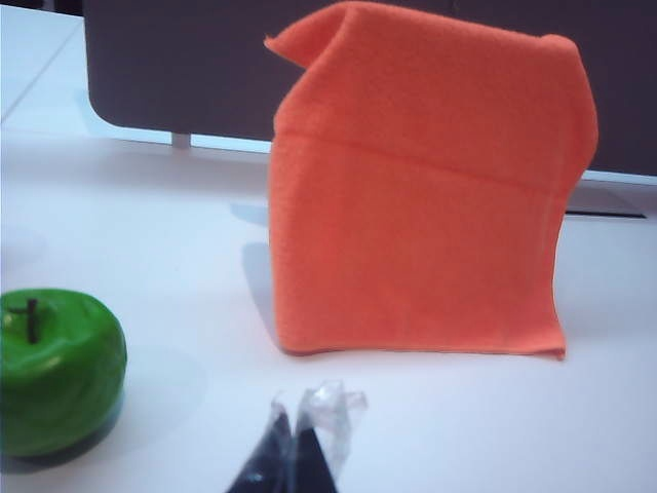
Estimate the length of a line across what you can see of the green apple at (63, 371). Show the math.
Actual span ≈ 8.9 cm
Opposite edges: (63, 290), (63, 462)
Span in pixels = 462 - 290 = 172 px
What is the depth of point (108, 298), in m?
0.346
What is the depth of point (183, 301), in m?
0.358
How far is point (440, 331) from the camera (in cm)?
37.3
